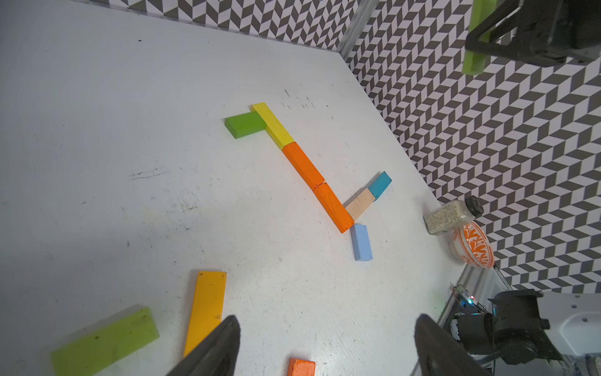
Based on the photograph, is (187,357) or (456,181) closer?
(187,357)

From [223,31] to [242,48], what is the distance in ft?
0.161

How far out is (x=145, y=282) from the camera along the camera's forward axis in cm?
21.5

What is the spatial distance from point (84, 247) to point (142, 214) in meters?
0.052

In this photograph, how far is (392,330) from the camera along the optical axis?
0.340 meters

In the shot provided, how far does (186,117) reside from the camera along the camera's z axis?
1.047ft

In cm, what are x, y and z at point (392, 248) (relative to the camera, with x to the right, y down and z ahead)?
(15.1, 9.2, 42.2)

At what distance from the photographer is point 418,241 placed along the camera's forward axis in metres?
0.472

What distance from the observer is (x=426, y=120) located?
626mm

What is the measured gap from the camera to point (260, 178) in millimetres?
339

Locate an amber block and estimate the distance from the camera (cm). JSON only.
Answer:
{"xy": [206, 309], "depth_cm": 22.1}

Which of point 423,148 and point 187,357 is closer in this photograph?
point 187,357

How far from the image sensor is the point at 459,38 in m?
0.521

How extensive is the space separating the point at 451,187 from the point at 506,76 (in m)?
0.277

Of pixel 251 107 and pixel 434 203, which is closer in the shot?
pixel 251 107

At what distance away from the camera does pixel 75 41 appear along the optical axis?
0.287 metres

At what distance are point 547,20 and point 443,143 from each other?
1.531 feet

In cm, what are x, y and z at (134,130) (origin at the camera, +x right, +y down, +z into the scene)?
(-23.8, -8.4, 27.3)
